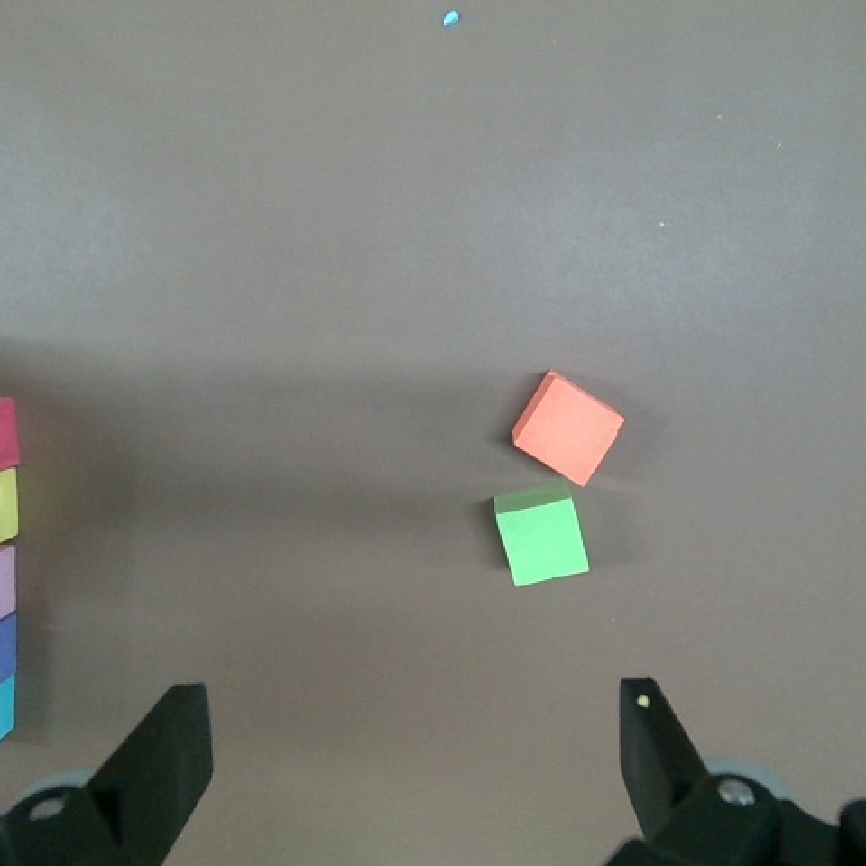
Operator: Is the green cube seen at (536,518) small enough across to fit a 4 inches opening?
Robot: Yep
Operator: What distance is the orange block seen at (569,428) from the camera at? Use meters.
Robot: Around 0.512 meters
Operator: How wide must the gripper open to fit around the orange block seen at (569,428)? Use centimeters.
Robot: Around 6.6 centimeters
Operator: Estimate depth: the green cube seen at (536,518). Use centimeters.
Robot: Around 52.6 centimeters
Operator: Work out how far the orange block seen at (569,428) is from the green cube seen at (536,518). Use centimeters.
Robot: Around 7.3 centimeters
